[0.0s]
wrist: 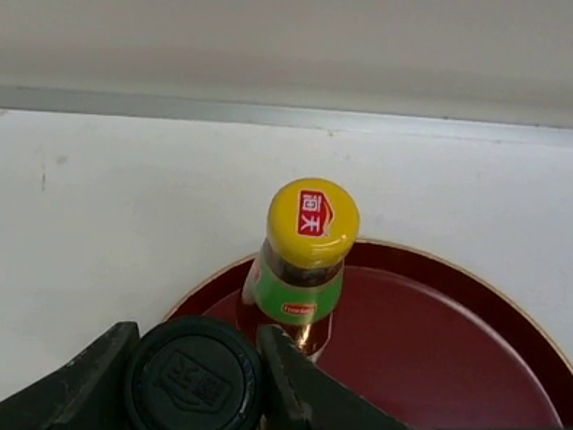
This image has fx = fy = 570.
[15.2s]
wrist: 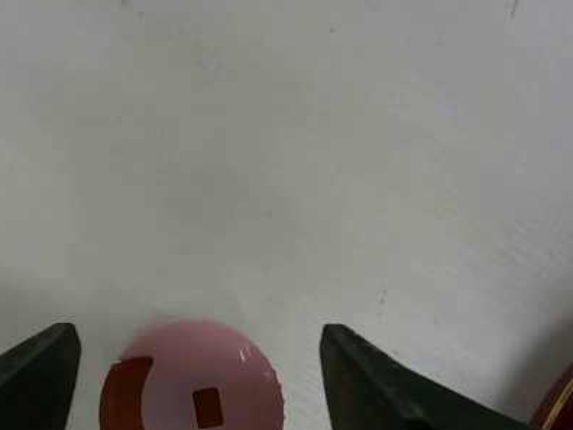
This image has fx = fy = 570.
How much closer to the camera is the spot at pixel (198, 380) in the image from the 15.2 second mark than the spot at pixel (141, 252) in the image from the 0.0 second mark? 265 mm
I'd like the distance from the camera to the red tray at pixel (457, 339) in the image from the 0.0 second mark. 389 mm
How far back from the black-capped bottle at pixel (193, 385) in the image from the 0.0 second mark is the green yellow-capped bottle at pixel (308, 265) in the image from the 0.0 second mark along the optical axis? 92 mm
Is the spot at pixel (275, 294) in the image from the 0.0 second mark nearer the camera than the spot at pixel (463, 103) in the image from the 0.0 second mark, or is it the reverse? the spot at pixel (275, 294) in the image from the 0.0 second mark
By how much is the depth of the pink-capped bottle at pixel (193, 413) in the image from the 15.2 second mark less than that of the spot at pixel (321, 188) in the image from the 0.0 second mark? 79 mm
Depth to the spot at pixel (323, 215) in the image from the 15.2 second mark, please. 267 mm
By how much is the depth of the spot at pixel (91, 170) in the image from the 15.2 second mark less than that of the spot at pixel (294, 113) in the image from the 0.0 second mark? 223 mm
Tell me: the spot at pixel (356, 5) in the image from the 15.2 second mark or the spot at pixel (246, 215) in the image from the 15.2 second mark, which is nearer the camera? the spot at pixel (246, 215) in the image from the 15.2 second mark
